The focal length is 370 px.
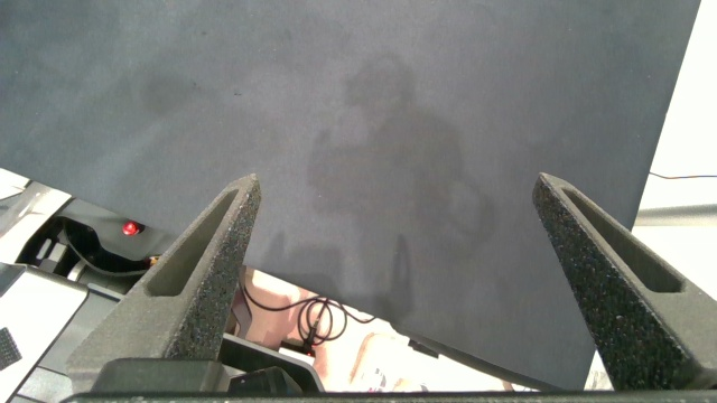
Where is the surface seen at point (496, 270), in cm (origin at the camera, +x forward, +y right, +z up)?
(32.5, 11.9, -6.1)

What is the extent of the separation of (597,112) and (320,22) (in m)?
0.276

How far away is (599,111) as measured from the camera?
35.1 centimetres

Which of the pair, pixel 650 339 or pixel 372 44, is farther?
pixel 372 44

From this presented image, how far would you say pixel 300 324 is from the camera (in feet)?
3.672

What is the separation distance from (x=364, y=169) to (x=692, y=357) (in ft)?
0.855

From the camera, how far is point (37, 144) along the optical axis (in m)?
0.274

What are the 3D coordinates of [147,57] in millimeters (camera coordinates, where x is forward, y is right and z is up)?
(291, -174, 117)

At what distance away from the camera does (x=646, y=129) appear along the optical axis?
0.358 metres

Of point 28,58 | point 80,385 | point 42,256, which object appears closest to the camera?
point 80,385

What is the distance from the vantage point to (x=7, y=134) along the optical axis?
10.70 inches

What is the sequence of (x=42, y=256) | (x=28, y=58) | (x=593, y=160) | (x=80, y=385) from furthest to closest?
(x=42, y=256)
(x=593, y=160)
(x=28, y=58)
(x=80, y=385)

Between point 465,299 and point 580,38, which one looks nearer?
point 465,299

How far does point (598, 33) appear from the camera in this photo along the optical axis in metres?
0.358

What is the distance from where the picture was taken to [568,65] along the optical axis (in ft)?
1.148

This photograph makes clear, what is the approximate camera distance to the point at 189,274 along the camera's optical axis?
0.087m

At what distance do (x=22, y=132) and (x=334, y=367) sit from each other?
1.034m

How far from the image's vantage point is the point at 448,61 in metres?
0.331

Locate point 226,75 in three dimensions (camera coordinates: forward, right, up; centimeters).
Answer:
(29.9, -11.3, 10.5)

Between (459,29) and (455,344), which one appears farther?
(459,29)

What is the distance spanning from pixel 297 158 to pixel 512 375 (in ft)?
0.896

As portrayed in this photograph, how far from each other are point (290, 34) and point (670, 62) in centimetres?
37.9

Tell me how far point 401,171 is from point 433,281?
9.9cm
